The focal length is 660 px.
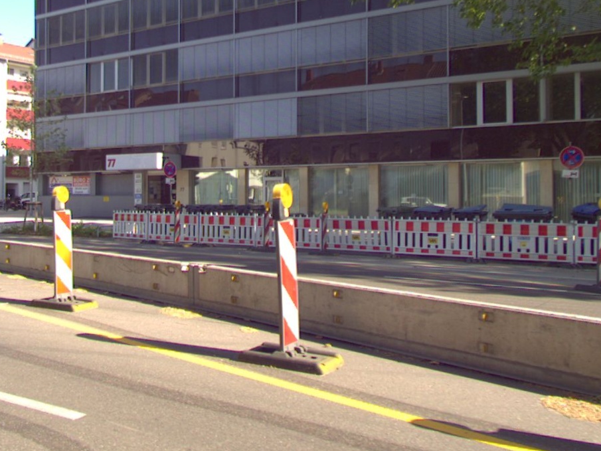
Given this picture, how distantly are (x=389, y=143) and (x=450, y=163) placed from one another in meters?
2.74

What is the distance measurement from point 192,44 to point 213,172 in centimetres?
677

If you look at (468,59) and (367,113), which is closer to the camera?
(468,59)

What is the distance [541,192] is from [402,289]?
764 inches

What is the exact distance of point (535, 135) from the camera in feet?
90.0

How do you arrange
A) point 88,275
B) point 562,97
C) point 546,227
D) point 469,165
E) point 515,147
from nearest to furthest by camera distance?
point 88,275 < point 546,227 < point 515,147 < point 469,165 < point 562,97

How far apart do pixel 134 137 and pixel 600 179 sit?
23.1 metres

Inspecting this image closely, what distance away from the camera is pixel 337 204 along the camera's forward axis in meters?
32.4

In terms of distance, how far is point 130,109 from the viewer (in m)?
37.1

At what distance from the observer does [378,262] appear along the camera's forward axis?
17449mm

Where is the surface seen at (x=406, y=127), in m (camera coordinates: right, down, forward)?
(4.56, -4.18, 29.53)

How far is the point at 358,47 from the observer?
30418mm

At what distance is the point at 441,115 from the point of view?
28.8 metres

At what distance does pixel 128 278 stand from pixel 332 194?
942 inches

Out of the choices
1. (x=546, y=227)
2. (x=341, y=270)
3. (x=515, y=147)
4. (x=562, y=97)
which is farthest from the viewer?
(x=562, y=97)

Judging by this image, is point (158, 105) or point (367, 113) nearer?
point (367, 113)

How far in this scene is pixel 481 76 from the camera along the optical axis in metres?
28.0

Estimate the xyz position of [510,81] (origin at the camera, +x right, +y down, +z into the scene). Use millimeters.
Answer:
(8389, -5699, 27745)

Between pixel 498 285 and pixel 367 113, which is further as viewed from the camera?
pixel 367 113

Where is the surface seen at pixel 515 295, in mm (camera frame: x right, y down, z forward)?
(3104, 968, 10346)

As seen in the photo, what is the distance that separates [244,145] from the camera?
110 ft

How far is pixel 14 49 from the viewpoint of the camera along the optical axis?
66474 mm

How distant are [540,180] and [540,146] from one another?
4.69 feet
